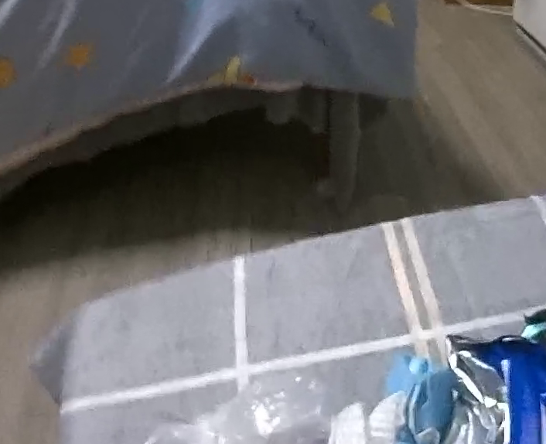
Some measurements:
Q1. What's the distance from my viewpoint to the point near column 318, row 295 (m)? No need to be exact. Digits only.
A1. 0.33

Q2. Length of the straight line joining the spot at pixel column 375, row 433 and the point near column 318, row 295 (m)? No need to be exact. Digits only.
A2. 0.15

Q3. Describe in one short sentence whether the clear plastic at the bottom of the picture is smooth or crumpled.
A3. The clear plastic is crumpled.

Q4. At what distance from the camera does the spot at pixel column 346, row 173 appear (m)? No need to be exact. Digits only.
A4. 0.71

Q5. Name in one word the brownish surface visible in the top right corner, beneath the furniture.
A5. Floor

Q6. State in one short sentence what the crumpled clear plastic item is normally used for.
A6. It is normally used for wrapping or holding things.

